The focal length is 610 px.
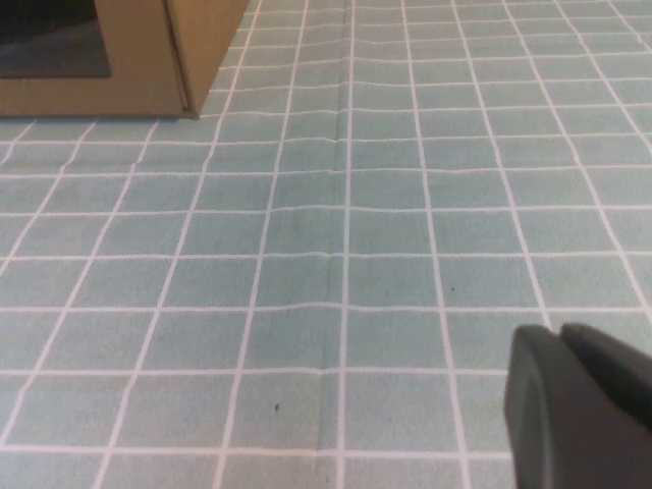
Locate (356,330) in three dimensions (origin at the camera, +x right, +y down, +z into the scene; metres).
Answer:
(0.018, 0.038, 0.293)

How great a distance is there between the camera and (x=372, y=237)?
343mm

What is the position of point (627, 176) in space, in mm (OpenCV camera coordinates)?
(184, -45, 370)

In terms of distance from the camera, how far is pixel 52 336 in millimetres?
303

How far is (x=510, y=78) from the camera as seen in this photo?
47.1cm

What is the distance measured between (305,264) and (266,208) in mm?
57

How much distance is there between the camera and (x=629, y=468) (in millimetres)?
60

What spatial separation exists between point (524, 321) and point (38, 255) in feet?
0.863

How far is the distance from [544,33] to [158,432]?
1.495ft

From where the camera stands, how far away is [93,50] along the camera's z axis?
41.9cm

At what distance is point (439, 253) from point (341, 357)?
87 mm

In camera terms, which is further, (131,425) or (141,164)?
(141,164)

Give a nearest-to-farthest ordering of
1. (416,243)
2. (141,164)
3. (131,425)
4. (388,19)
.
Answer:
1. (131,425)
2. (416,243)
3. (141,164)
4. (388,19)

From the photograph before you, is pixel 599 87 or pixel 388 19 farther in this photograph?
pixel 388 19

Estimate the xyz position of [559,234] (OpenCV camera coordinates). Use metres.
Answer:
(0.131, -0.009, 0.335)

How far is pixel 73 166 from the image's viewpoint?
0.416 m

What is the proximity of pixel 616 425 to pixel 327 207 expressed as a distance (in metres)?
0.298

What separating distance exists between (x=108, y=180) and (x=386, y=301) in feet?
0.680

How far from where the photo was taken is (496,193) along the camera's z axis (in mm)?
367

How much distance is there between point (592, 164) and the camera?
0.382m

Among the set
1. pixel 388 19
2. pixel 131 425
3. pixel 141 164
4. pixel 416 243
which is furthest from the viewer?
pixel 388 19

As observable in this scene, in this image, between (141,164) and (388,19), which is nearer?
(141,164)

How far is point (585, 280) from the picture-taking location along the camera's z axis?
1.013 feet
